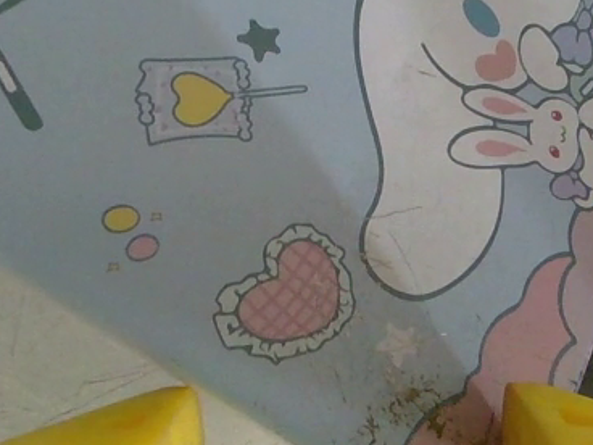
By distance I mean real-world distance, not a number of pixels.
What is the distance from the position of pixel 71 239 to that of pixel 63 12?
0.094 feet

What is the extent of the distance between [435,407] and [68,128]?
6.3cm

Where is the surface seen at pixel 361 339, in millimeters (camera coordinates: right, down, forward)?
(9, 16, 89)

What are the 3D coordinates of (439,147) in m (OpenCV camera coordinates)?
(0.022, -0.011, 0.095)

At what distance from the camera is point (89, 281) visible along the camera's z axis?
0.263 feet

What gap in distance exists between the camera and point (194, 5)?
85 millimetres

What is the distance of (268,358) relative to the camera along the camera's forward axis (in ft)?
0.279

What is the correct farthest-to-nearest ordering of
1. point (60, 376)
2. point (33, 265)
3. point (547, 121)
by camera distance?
1. point (60, 376)
2. point (547, 121)
3. point (33, 265)

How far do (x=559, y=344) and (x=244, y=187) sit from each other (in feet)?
0.183

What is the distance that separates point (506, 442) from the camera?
0.091 m

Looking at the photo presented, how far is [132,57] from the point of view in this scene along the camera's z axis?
8.2 centimetres

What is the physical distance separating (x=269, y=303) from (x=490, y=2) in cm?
6.2

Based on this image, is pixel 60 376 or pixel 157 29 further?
pixel 60 376

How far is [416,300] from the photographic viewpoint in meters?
0.091

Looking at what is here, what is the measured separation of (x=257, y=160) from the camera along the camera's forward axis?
0.086 metres

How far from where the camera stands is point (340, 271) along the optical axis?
0.290ft

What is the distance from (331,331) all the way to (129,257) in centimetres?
2.8

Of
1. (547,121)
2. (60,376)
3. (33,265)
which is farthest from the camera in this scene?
(60,376)

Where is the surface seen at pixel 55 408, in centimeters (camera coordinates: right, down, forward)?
(-5.0, 3.9, 13.9)

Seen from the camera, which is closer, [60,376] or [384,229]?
[384,229]

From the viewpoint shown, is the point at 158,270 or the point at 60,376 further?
the point at 60,376

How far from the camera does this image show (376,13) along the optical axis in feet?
0.307
